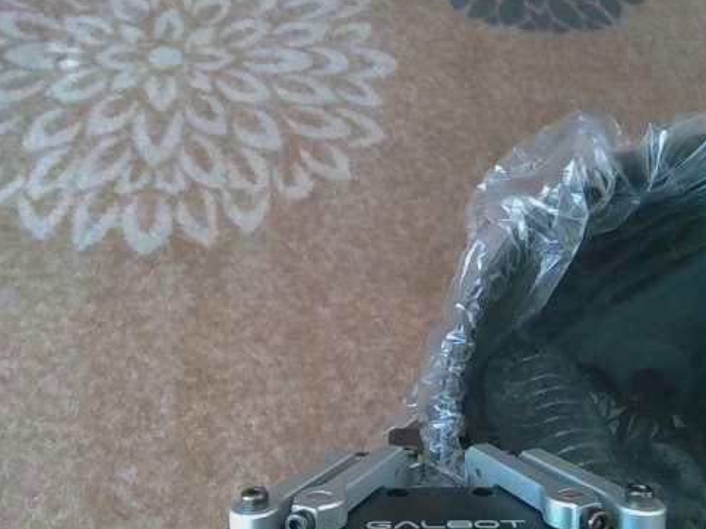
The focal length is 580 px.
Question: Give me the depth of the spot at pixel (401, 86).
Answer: 23.7 in

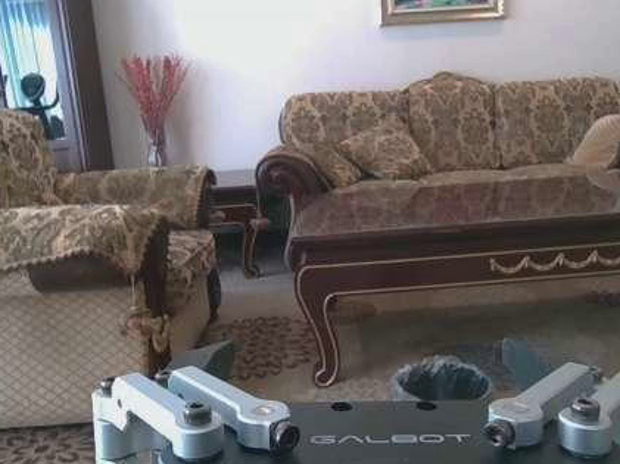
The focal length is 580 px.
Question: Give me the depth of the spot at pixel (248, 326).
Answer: 97.2 in

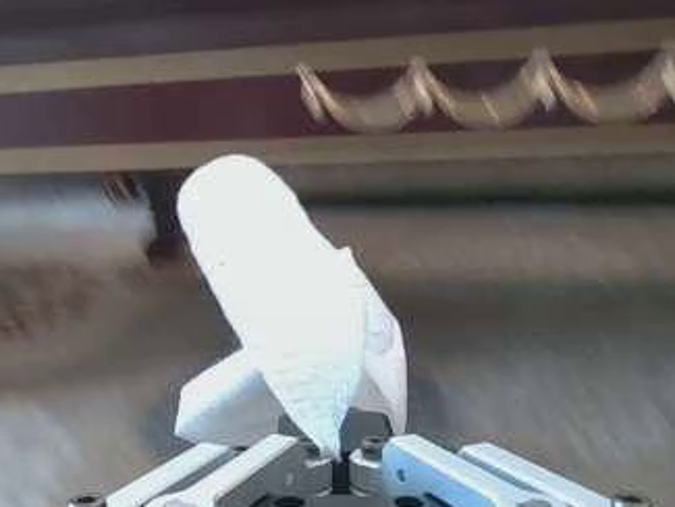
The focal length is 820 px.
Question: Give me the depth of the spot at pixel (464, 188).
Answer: 76.7 in

